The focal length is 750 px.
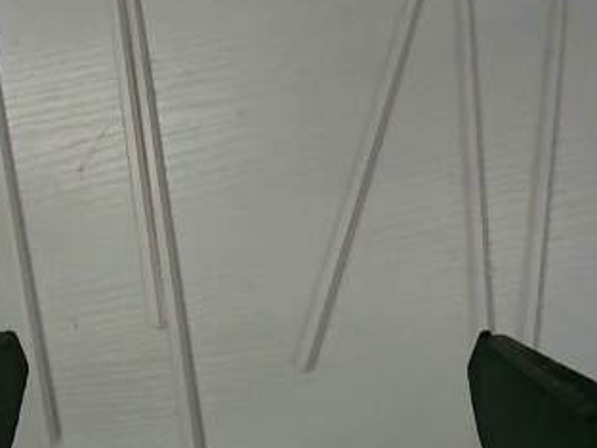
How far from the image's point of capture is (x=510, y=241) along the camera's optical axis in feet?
1.016

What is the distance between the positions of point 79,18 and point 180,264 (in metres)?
0.120

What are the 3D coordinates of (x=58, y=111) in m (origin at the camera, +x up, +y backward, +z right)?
(0.050, -0.331, -0.108)

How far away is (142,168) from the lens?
0.325 meters

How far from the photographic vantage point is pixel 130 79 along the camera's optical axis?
329 mm

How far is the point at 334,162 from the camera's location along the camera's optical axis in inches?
12.53

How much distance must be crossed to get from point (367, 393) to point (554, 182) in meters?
0.114

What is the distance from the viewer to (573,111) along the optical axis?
0.311 m

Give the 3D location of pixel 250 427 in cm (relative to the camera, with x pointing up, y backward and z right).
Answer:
(-8.6, -31.3, -2.0)

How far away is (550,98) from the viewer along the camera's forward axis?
1.025 feet

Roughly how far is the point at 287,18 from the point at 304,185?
7.3 centimetres

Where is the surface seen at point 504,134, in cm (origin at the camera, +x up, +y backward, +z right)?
(3.6, -31.3, 8.3)

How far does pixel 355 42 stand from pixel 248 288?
0.113 metres

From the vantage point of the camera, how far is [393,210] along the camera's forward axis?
31.5cm

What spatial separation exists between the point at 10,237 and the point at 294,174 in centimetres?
13.0

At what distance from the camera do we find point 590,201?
12.13 inches

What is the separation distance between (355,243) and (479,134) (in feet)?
0.219

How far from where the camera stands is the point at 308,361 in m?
0.313
